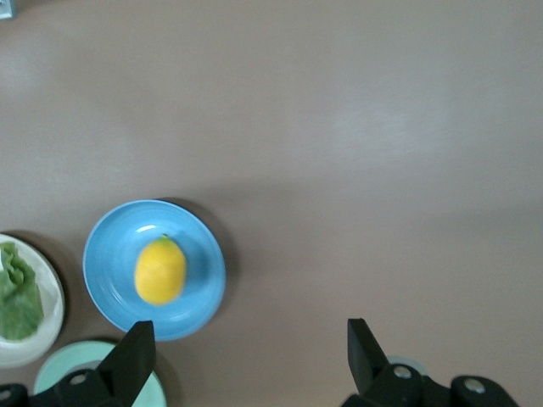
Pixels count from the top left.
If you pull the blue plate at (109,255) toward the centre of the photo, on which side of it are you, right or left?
right
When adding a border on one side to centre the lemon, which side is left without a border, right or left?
right
